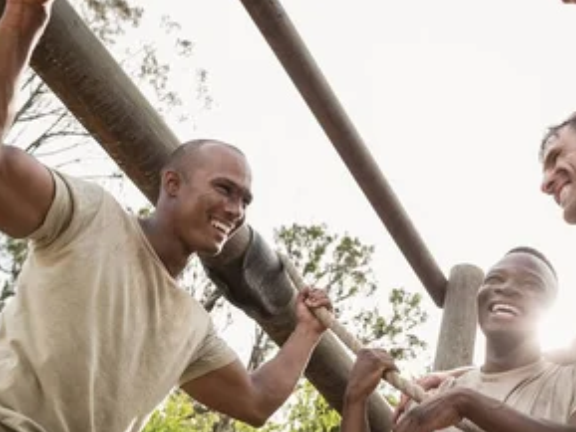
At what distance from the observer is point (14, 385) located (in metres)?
2.01

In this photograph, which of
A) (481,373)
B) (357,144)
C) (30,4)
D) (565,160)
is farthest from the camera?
(357,144)

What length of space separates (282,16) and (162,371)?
61.4 inches

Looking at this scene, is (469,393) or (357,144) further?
(357,144)

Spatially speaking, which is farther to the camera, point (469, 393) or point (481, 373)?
point (481, 373)

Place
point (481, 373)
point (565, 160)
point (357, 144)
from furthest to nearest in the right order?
point (357, 144) > point (481, 373) > point (565, 160)

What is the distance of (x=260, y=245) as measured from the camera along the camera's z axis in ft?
9.88

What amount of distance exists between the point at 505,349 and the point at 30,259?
1.52 metres

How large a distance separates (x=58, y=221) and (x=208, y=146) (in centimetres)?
65

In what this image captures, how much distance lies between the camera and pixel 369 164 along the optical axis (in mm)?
3795

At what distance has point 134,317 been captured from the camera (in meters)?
2.21

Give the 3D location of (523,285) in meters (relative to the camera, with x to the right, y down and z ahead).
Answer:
(0.82, 0.25, 2.87)

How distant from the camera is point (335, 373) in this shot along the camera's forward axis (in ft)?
11.4

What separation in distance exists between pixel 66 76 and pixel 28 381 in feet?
2.91

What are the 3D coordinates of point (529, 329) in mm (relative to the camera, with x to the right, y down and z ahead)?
(816, 386, 2773)

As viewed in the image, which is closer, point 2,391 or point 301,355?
point 2,391

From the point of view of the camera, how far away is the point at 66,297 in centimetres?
210

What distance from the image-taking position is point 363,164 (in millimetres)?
3783

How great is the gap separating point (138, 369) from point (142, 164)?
729 millimetres

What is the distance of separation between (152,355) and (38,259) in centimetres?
38

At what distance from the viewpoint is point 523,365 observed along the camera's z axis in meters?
2.72

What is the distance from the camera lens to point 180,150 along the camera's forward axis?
2.67 metres

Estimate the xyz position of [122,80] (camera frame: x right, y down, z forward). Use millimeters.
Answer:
(-489, -406, 2564)
